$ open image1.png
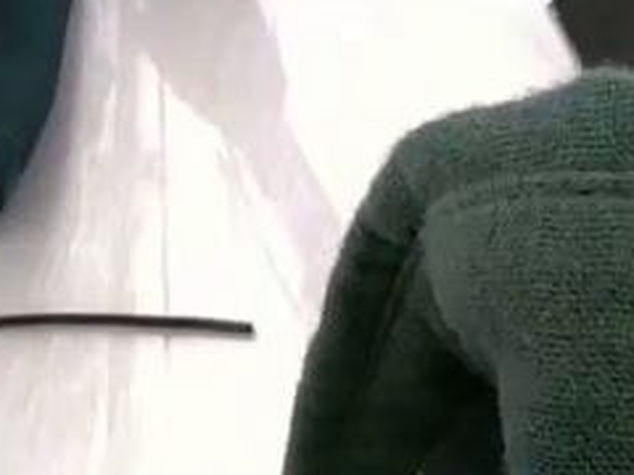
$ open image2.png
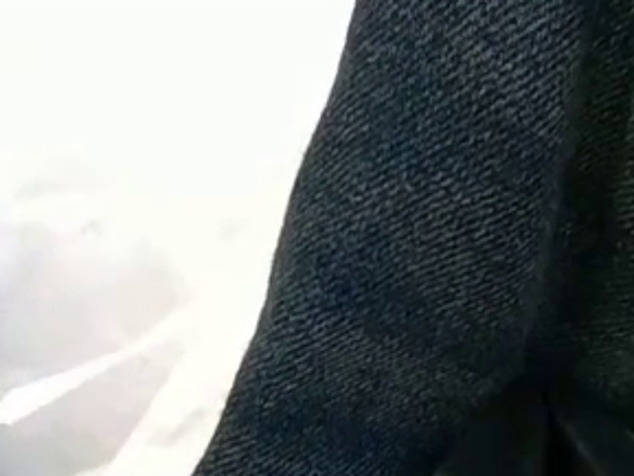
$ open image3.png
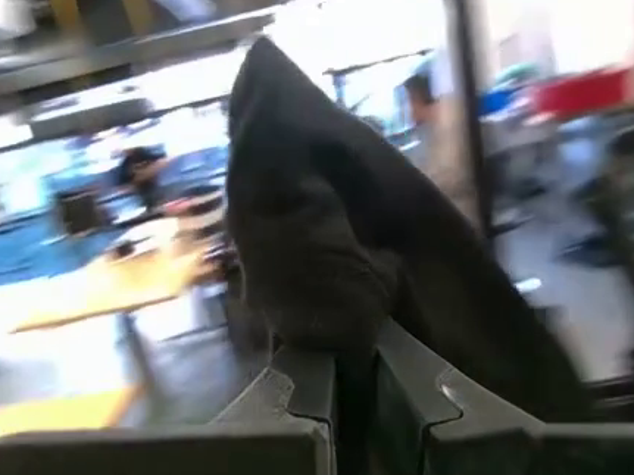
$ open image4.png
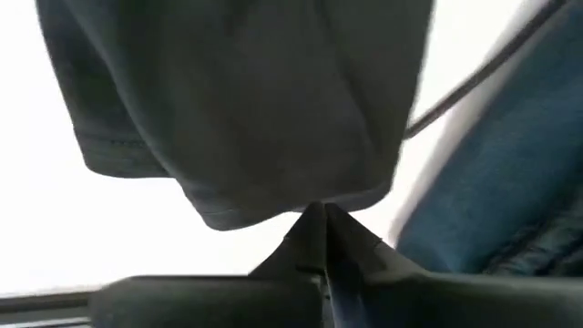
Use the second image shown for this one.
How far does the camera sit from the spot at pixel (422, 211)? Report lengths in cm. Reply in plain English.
The depth of the spot at pixel (422, 211) is 9.9 cm.
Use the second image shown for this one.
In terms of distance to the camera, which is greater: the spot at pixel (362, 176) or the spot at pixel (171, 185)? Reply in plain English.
Comparing the spot at pixel (362, 176) with the spot at pixel (171, 185), the object at greater depth is the spot at pixel (171, 185).
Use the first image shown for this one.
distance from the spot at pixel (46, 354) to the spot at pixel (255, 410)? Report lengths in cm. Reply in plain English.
Taking depth into account, the spot at pixel (46, 354) and the spot at pixel (255, 410) are 10.1 cm apart.
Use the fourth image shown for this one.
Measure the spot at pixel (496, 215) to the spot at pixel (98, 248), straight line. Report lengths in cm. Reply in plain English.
Measured point to point, the spot at pixel (496, 215) and the spot at pixel (98, 248) are 23.5 cm apart.
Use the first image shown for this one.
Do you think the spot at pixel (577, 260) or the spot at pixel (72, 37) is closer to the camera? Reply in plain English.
From the camera's viewpoint, the closer of the spot at pixel (577, 260) and the spot at pixel (72, 37) is the spot at pixel (577, 260).
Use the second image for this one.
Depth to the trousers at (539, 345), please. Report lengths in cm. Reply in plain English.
The z-distance from the camera to the trousers at (539, 345) is 10.0 cm.
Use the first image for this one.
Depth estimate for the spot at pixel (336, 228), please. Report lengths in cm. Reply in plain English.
Seen from the camera, the spot at pixel (336, 228) lies at a depth of 41.7 cm.
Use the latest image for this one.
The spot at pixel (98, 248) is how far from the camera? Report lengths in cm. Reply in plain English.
The range from the camera to the spot at pixel (98, 248) is 18.3 cm.
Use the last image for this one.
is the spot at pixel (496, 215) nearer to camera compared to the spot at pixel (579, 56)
No
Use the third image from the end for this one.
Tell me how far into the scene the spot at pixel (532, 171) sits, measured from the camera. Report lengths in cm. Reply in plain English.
The depth of the spot at pixel (532, 171) is 9.4 cm.
